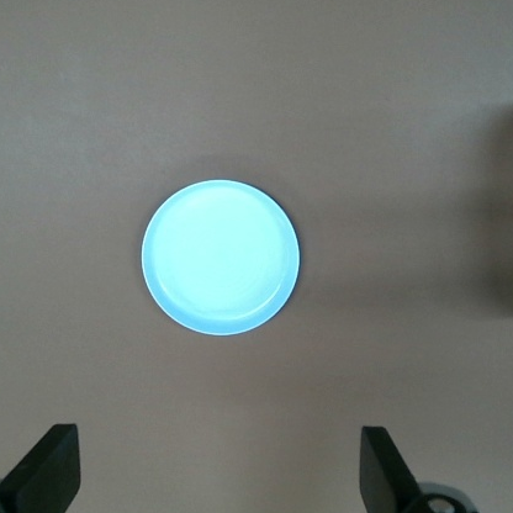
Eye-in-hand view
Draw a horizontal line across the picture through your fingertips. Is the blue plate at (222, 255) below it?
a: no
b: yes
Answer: a
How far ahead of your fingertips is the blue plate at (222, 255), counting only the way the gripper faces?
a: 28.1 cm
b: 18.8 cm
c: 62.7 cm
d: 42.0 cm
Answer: d
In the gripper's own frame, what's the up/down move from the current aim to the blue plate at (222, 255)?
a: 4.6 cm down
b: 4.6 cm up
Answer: b
